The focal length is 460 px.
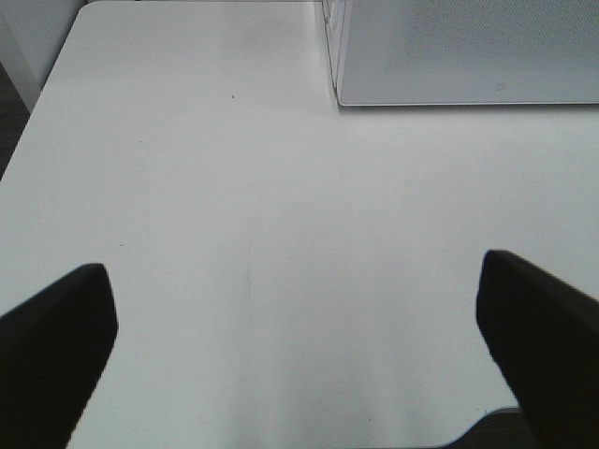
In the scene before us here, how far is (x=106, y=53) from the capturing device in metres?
0.622

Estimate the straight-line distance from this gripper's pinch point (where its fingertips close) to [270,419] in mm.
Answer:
250

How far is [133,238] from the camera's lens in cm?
43.5

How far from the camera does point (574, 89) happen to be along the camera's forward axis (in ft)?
1.743

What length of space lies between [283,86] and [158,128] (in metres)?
0.163

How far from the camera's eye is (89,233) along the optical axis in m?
0.437

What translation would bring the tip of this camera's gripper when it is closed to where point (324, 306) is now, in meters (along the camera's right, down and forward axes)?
(0.023, 0.055, 0.273)

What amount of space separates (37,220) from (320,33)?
44.1 centimetres

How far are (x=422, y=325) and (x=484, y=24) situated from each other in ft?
0.985

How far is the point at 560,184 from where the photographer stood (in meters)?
0.486

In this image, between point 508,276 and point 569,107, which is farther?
point 569,107

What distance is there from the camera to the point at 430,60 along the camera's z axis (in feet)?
1.610

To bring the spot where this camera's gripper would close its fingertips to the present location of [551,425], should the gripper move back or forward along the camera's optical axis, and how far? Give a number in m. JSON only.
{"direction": "back", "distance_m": 0.026}

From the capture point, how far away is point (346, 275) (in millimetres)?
413

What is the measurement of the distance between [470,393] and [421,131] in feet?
0.958

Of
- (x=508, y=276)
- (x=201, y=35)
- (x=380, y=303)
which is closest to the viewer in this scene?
(x=508, y=276)

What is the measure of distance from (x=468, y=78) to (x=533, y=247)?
0.198 meters

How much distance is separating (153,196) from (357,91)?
24.7 cm

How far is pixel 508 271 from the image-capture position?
10.8cm

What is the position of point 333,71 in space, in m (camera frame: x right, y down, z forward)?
(0.042, -0.157, 0.548)

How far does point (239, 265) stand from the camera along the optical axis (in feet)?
1.371

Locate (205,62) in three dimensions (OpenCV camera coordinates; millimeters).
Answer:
(-122, -188, 614)

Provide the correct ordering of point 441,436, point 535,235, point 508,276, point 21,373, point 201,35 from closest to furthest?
point 21,373
point 508,276
point 441,436
point 535,235
point 201,35

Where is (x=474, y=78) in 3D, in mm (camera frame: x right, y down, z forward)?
(195, -139, 514)

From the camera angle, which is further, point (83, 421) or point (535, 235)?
point (535, 235)

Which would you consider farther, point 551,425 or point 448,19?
point 448,19

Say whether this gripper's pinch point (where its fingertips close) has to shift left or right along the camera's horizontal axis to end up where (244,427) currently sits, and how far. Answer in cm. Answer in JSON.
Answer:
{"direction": "left", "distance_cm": 3.8}
